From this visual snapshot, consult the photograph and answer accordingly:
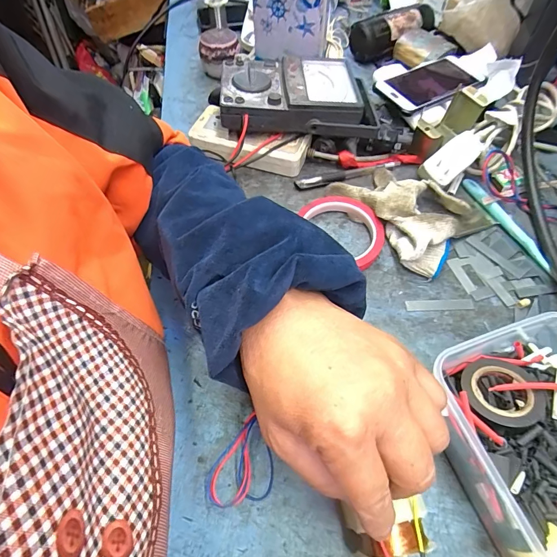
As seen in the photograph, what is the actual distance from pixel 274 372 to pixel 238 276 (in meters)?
0.059

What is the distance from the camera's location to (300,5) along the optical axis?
18.06 inches

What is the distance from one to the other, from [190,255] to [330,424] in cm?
13.8

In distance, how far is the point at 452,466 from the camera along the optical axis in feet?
0.939

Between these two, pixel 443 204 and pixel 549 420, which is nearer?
pixel 549 420

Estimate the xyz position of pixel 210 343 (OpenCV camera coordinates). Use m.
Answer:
(-0.040, 0.038, 0.217)

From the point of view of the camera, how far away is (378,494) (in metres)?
0.180

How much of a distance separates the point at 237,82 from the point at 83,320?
1.170ft

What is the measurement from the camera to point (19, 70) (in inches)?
8.42

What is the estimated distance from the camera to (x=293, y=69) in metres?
0.460

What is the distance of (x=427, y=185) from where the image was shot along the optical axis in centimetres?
42.4

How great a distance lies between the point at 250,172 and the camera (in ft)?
1.590

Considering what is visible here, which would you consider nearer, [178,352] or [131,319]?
[131,319]

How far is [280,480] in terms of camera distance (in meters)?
0.285

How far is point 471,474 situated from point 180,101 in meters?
0.593

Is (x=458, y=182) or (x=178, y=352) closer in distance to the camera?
(x=178, y=352)

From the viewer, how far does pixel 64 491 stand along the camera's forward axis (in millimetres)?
145

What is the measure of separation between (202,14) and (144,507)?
0.819 metres

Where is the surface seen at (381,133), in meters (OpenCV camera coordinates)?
(0.128, -0.180, 0.462)

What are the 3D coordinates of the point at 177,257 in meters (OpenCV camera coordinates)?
(-0.066, -0.014, 0.245)

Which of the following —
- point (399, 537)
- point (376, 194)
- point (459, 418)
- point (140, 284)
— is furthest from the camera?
point (376, 194)

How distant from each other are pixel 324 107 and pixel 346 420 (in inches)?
14.43

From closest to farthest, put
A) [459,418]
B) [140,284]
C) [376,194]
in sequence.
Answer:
1. [459,418]
2. [140,284]
3. [376,194]
